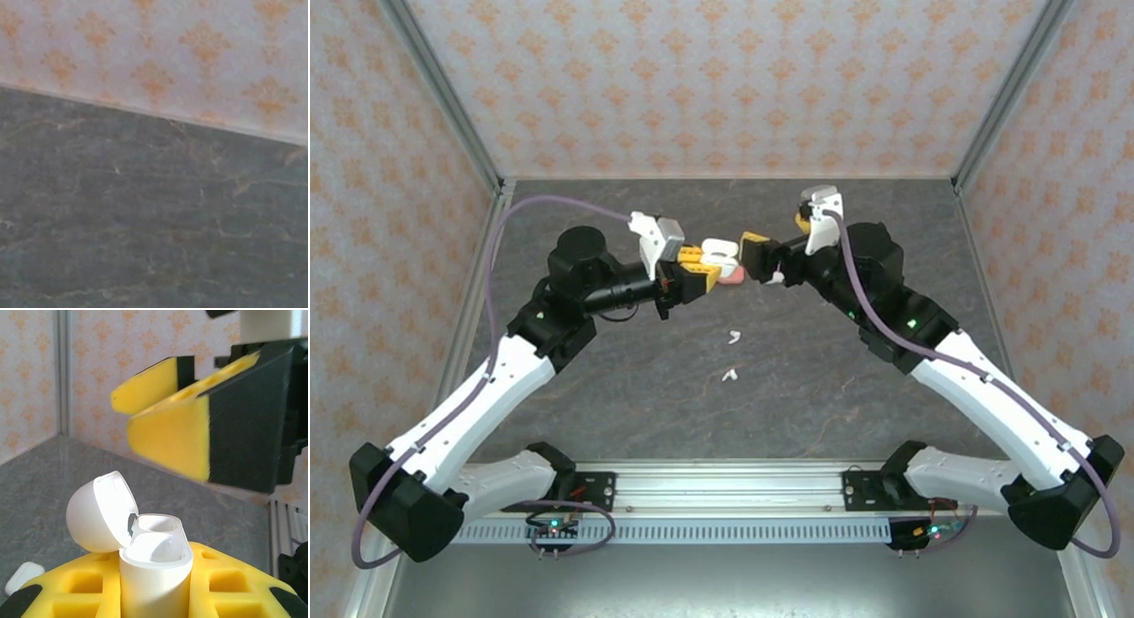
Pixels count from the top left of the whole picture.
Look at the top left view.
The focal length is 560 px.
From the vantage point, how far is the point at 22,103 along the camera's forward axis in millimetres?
768

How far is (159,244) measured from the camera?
0.568 metres

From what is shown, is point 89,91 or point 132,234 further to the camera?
point 89,91

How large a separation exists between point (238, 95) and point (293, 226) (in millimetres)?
178

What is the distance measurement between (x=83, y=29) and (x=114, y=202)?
0.769 ft

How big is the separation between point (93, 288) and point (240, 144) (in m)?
0.242

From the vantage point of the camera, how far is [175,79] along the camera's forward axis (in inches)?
27.56

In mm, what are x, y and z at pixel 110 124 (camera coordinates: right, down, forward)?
(-56, -38, 714)

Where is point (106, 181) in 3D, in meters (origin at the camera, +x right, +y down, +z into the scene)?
(-0.055, 0.031, 0.640)

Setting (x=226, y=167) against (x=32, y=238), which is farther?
(x=226, y=167)

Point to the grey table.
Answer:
[57, 209]

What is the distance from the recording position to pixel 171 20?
0.645 meters

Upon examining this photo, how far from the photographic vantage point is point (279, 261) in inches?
21.42

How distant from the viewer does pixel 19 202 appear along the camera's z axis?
0.627 m

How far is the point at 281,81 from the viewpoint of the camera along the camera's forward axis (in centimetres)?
64.2

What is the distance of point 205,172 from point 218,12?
17.4cm

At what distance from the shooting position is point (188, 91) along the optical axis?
70.4 cm

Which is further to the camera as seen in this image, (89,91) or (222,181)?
(89,91)
